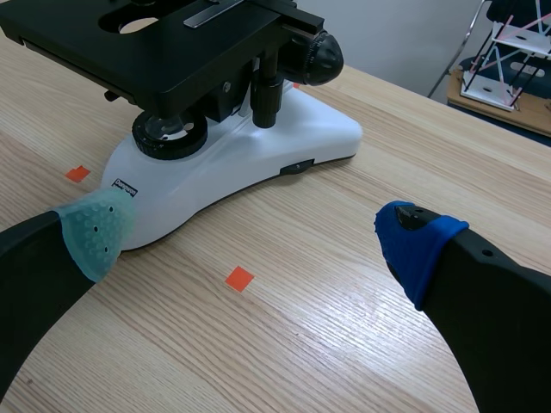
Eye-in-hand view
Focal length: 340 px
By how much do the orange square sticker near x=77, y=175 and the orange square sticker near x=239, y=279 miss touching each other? 19.6cm
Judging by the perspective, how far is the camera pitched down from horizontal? 54 degrees
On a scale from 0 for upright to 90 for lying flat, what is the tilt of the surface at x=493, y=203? 90 degrees
